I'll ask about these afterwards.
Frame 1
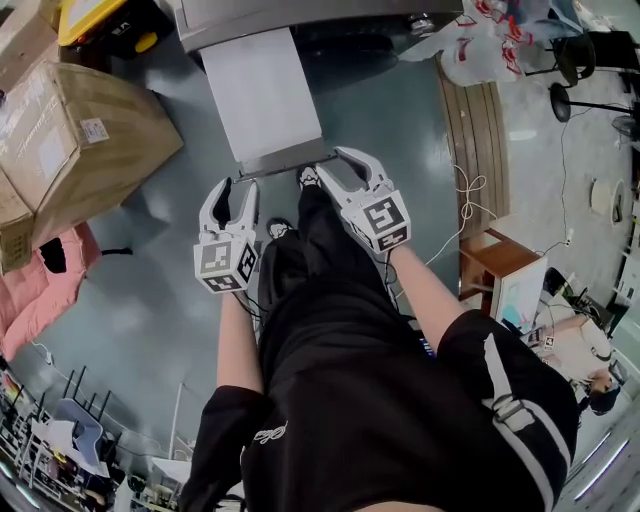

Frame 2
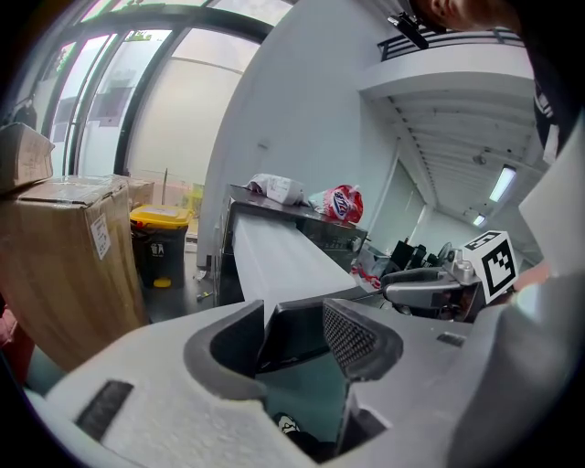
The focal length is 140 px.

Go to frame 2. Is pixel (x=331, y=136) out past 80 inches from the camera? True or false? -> False.
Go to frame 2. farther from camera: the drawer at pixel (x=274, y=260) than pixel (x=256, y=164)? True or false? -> False.
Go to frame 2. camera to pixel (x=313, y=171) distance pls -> Around 51.5 inches.
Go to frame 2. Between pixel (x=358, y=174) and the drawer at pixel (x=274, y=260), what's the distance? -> Around 72.4 inches.
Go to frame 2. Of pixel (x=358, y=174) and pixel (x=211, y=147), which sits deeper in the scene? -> Pixel (x=358, y=174).
